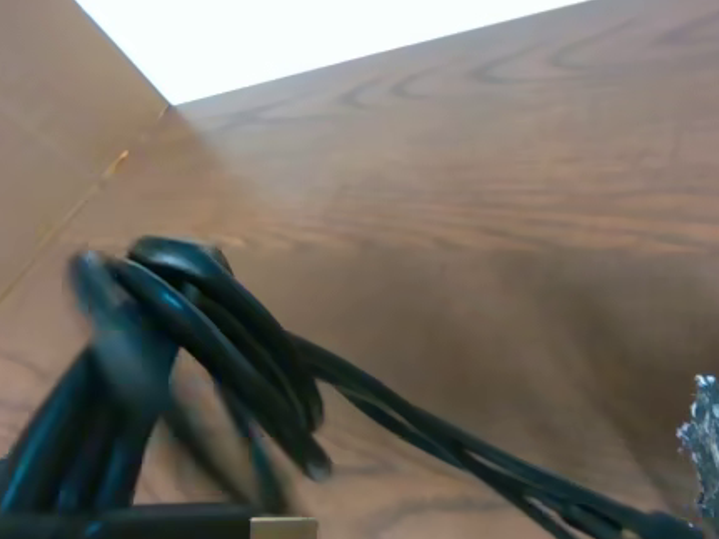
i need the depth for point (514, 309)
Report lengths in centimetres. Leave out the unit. 37.5
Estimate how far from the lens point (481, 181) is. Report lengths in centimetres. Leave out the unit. 47.5
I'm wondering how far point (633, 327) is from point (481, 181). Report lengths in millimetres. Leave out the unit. 201
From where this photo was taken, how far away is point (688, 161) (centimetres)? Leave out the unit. 37.1
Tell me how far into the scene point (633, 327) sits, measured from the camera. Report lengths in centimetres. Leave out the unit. 32.0
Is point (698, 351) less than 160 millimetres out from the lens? No.
